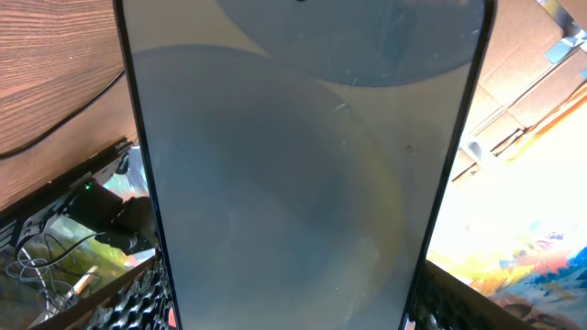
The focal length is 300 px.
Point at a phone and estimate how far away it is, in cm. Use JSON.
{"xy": [303, 95], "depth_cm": 6.8}
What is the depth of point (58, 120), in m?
0.352
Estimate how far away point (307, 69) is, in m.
0.066
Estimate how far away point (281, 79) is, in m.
0.066
